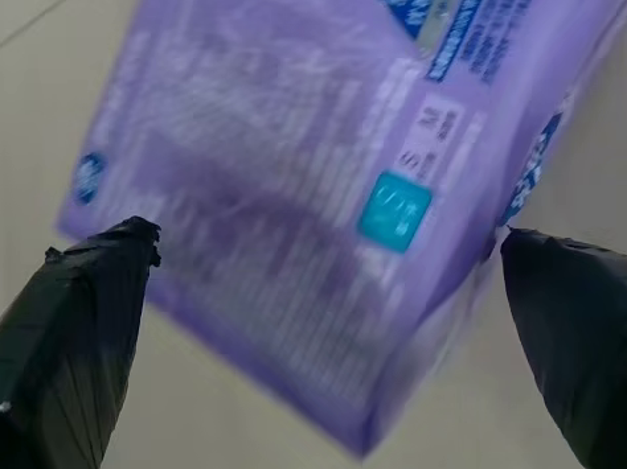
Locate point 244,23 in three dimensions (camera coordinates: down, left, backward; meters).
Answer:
(-0.041, 0.013, -0.099)

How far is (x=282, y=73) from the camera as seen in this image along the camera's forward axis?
0.10 metres

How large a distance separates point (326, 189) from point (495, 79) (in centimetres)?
3.2

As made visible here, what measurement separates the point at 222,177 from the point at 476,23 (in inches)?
2.05

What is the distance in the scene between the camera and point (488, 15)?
0.08 m

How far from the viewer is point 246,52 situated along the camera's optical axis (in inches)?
3.89

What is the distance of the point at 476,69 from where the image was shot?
8.2 cm

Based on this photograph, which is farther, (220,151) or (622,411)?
(220,151)

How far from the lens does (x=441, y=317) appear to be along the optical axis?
0.09 meters

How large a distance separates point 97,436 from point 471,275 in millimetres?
63

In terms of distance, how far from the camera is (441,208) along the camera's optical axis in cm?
8.6

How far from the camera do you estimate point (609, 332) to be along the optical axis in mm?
72

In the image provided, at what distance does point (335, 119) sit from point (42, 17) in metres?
0.20

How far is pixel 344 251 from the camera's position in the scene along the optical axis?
0.297 ft

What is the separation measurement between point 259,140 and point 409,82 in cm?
2.9

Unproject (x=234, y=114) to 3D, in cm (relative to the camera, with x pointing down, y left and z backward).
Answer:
(-2.3, 1.5, -10.0)

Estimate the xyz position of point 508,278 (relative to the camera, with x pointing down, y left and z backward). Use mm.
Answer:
(7, -32, -88)

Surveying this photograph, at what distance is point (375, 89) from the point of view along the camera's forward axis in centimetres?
8.8
